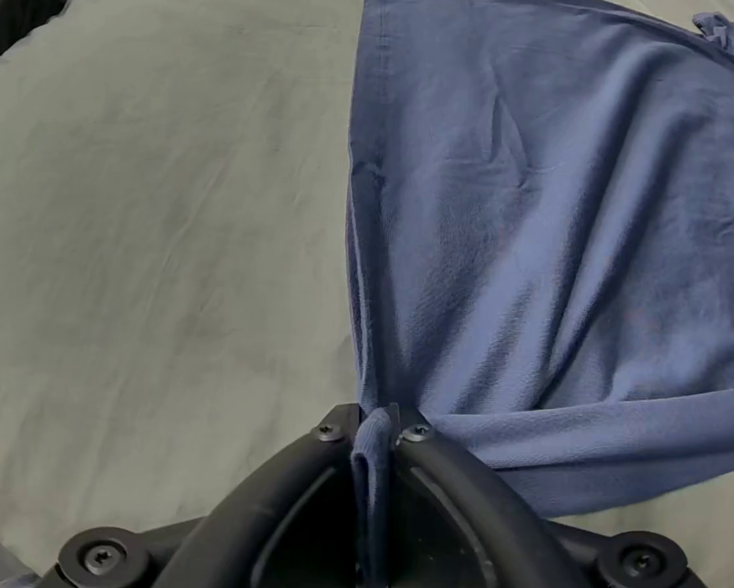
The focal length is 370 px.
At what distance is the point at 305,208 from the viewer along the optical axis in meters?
0.171

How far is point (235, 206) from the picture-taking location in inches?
6.83

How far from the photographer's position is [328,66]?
0.707 ft

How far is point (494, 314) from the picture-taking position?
0.140 meters

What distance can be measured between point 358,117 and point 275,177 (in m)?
0.057

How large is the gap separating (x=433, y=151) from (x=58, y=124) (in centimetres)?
30.9

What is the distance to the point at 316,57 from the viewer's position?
0.222 meters

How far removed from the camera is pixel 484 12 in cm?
23.4

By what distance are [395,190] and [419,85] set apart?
8.4 centimetres

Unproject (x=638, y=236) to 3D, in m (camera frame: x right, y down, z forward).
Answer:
(0.135, -0.025, 0.152)

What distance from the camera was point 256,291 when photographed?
157mm

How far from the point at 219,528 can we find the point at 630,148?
0.826 ft

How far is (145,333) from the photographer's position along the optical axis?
15.1 cm

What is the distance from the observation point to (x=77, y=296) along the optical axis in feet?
0.520

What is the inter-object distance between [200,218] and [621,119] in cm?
25.5

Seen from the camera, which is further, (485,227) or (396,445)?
(485,227)

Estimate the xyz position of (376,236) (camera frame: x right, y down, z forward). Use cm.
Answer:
(0.4, -2.5, 15.7)

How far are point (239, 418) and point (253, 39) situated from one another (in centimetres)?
27.4

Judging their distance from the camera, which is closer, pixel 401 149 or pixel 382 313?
pixel 382 313

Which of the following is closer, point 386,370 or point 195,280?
point 386,370

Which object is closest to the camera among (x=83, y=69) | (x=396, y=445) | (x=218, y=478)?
(x=396, y=445)

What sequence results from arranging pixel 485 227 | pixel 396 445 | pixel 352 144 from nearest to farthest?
pixel 396 445, pixel 485 227, pixel 352 144

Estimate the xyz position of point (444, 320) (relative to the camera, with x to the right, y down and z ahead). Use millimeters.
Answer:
(30, 10, 141)
